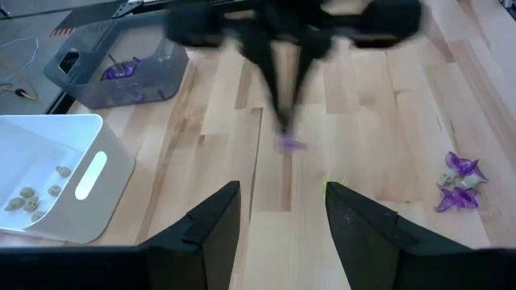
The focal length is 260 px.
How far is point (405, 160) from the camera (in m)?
0.28
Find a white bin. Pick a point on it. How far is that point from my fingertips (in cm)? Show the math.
Where the fingertips would meet: at (284, 193), depth ≈ 11.0 cm
White bin: at (47, 141), depth ≈ 37.4 cm
Ahead = object depth − fingertip depth = 37.4 − 11.0 = 26.4 cm
Right of the fingertips ≈ -31.9 cm
Down from the fingertips ≈ -2.8 cm
Total distance = √(ahead² + right² + down²) = √(26.4² + (-31.9)² + (-2.8)²) = 41.5 cm
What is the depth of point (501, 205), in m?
0.24
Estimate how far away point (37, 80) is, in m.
2.27
